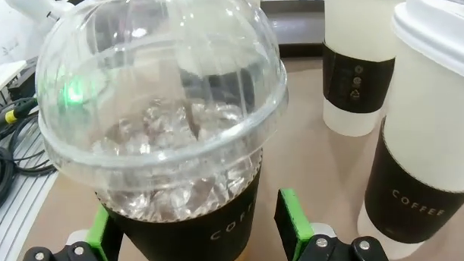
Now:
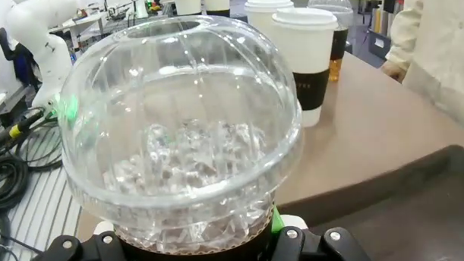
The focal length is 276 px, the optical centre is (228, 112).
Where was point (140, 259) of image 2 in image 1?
on the gripper
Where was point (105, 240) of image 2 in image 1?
on the gripper
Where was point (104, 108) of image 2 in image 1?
moved
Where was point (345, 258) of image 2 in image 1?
on the gripper
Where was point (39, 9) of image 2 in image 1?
out of view
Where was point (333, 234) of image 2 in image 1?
on the gripper
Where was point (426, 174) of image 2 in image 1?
out of view
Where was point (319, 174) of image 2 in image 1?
out of view
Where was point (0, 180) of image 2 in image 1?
out of view
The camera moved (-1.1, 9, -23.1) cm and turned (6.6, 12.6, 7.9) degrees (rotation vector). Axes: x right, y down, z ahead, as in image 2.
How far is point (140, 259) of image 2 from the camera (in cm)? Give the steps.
Same point in image 1: it moves with the camera, so can't triangulate
Depth ≈ 8.9 cm
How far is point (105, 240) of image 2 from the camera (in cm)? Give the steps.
Same point in image 1: it moves with the camera, so can't triangulate
Depth ≈ 8.9 cm
